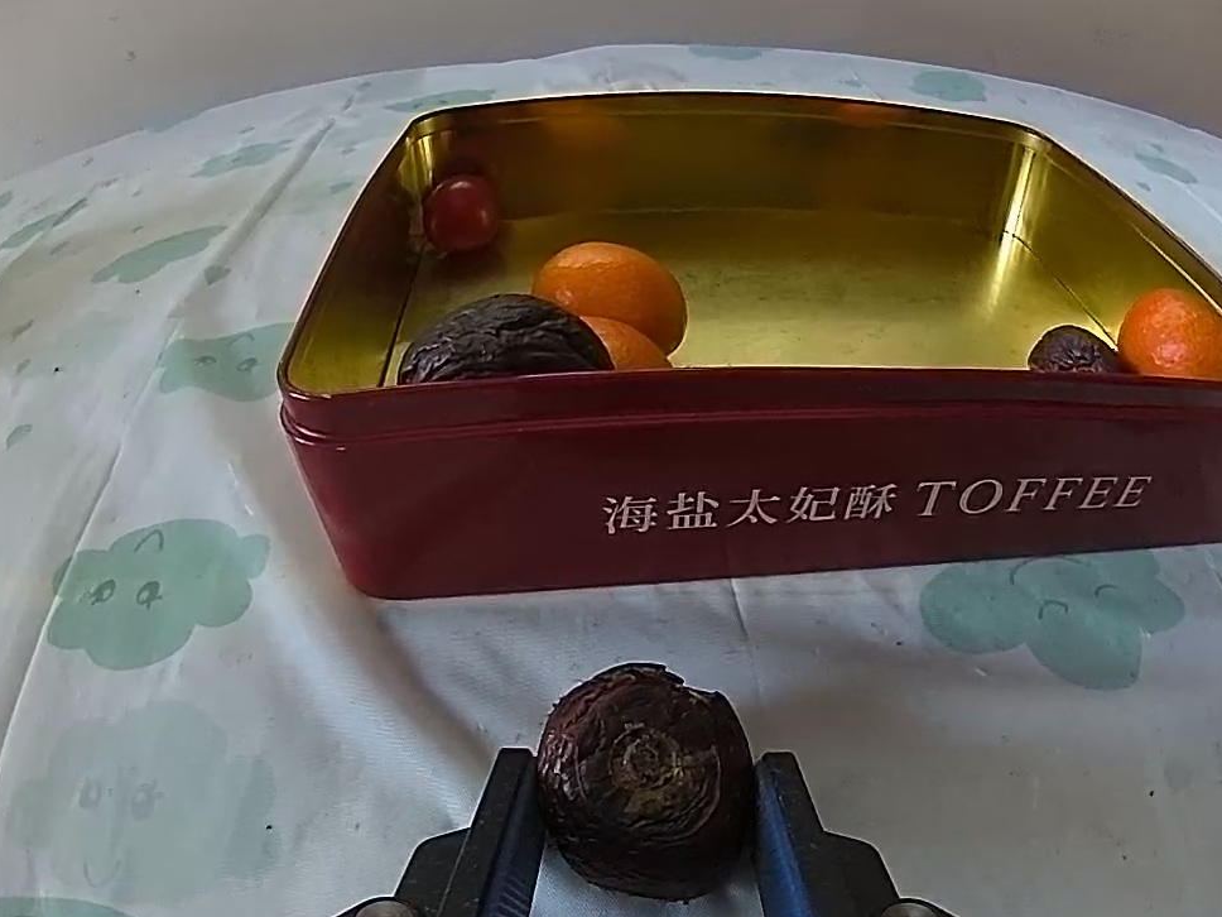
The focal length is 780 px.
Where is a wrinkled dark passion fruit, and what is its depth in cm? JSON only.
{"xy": [645, 802], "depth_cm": 10.7}
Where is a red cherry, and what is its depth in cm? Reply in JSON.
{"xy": [460, 210], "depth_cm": 23.9}
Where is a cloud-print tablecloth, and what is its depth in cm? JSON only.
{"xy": [8, 677], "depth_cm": 14.0}
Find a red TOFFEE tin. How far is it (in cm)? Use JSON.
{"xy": [803, 486], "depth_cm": 14.2}
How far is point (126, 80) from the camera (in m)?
0.50
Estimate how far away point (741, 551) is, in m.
0.15
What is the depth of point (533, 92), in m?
0.40
